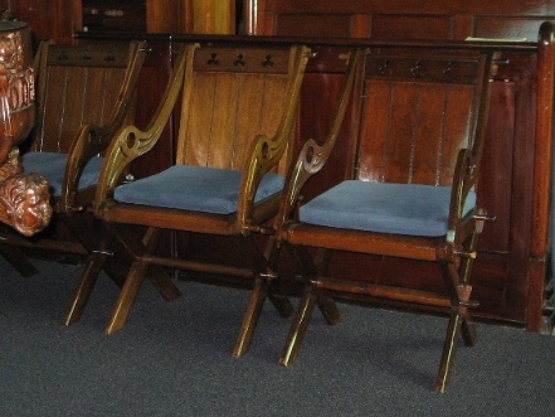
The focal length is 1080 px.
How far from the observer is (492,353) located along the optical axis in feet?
11.6

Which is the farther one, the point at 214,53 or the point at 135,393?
the point at 214,53

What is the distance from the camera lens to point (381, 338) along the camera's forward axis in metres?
3.66

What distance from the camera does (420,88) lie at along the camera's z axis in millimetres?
3696

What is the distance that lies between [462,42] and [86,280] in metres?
1.54

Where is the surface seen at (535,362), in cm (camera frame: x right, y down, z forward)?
(80, 48, 346)

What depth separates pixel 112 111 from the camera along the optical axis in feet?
13.2

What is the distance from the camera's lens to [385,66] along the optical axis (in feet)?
12.3

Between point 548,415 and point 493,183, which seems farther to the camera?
point 493,183

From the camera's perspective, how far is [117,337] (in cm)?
365

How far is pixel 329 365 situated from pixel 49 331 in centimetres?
98

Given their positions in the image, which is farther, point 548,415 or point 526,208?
point 526,208

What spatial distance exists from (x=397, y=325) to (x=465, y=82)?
2.82 ft

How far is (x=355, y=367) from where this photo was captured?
342 cm

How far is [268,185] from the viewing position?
3.58m

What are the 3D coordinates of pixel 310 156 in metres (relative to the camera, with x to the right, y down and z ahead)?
(0.10, -0.17, 3.51)

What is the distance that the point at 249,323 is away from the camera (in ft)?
11.5

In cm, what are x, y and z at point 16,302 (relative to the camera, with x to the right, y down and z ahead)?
(-97, 35, 397)

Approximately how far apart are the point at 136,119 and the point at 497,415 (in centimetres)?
192

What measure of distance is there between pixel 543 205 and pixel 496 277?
310 millimetres

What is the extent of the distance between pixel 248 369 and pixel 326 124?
1015 mm
